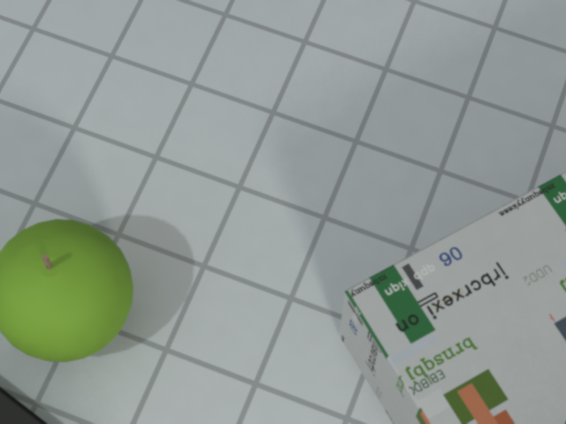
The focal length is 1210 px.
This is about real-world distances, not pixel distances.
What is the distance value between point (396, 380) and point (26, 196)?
0.199 m

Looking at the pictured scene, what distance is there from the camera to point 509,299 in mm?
476

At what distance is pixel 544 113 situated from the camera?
0.577 metres

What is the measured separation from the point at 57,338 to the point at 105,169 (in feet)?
0.344

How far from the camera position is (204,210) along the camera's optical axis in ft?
1.828

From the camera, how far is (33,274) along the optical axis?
487mm

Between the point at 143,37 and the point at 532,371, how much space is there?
0.255 metres

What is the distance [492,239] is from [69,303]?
17.1cm

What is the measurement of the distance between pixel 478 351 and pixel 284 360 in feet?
0.319

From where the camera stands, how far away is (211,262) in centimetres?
54.7

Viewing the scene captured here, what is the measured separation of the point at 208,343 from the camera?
0.532 metres

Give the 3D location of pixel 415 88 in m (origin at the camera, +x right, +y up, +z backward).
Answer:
(0.064, 0.059, -0.583)

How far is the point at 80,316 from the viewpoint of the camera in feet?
1.598

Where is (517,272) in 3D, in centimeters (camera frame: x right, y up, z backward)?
(9.3, -2.4, -48.1)

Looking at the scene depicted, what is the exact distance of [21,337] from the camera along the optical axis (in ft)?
1.613

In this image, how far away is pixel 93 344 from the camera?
49.9cm

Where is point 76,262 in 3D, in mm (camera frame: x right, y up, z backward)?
(-83, -20, -489)

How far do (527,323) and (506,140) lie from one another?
12.6 cm
